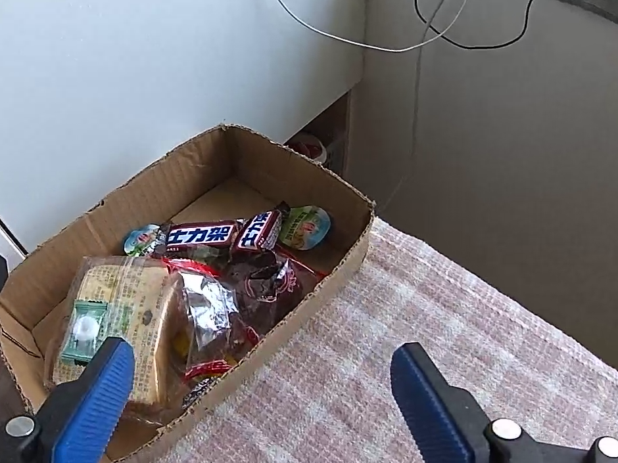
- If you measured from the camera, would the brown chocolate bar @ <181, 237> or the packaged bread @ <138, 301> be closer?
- The packaged bread
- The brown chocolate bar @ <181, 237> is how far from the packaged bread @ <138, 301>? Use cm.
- 7.5 centimeters
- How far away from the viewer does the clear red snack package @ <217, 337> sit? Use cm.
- 25.1 centimeters
